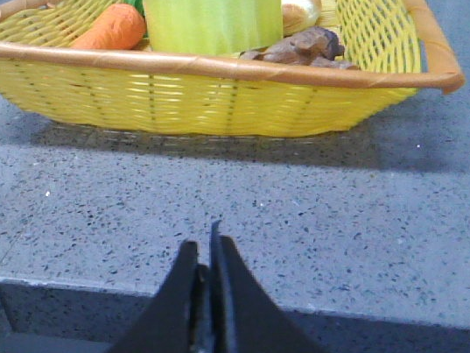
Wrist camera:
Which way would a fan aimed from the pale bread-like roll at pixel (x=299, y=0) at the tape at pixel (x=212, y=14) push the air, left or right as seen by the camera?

left

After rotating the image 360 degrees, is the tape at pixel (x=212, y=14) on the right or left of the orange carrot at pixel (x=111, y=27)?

right

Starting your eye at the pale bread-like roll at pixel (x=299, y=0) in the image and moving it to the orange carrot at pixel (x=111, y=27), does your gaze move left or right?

left

